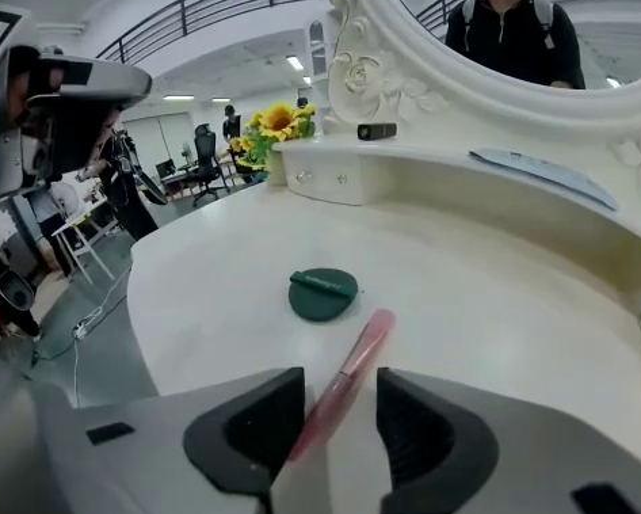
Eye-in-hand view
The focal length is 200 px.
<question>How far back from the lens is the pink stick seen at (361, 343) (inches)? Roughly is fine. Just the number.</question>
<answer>5</answer>
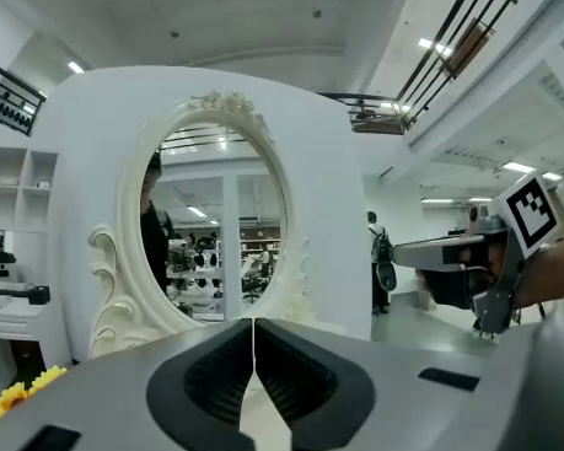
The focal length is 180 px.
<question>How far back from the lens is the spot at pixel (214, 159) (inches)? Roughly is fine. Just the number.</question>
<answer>115</answer>
